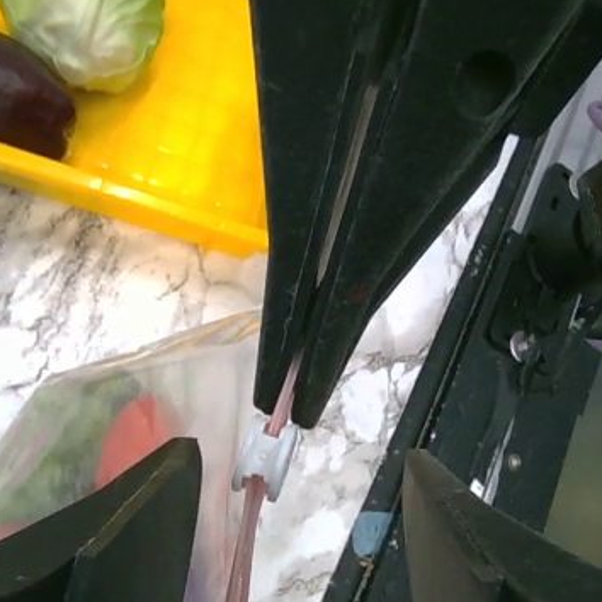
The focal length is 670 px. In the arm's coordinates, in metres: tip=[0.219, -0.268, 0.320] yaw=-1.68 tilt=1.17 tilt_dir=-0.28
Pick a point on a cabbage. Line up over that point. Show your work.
Cabbage: at (90, 17)
Where the gripper would land: (136, 527)
Error right in the picture ≈ -0.058 m
Error up in the picture ≈ 0.291 m
Picture right, in the arm's axes = (cos(yaw), sin(yaw)) = (cos(-1.68), sin(-1.68)) = (-0.109, -0.994)
Picture up, in the arm's axes = (-sin(yaw), cos(yaw)) = (0.994, -0.109)
Move = error right * picture right + error up * picture up = -0.058 * (-0.109, -0.994) + 0.291 * (0.994, -0.109) = (0.296, 0.026) m
Goal = tip + move = (0.219, -0.268) + (0.296, 0.026) = (0.515, -0.242) m
Distance to move = sqrt(0.296^2 + 0.026^2) = 0.297 m
Already lined up (within 0.02 m)? 0.297 >= 0.02, so no
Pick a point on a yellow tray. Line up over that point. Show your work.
Yellow tray: at (167, 160)
Where the gripper would land: (136, 527)
Error right in the picture ≈ 0.002 m
Error up in the picture ≈ 0.256 m
Picture right, in the arm's axes = (cos(yaw), sin(yaw)) = (cos(-1.68), sin(-1.68)) = (-0.109, -0.994)
Picture up, in the arm's axes = (-sin(yaw), cos(yaw)) = (0.994, -0.109)
Move = error right * picture right + error up * picture up = 0.002 * (-0.109, -0.994) + 0.256 * (0.994, -0.109) = (0.254, -0.030) m
Goal = tip + move = (0.219, -0.268) + (0.254, -0.030) = (0.473, -0.298) m
Distance to move = sqrt(0.254^2 + (-0.030)^2) = 0.256 m
Already lined up (within 0.02 m)? 0.256 >= 0.02, so no
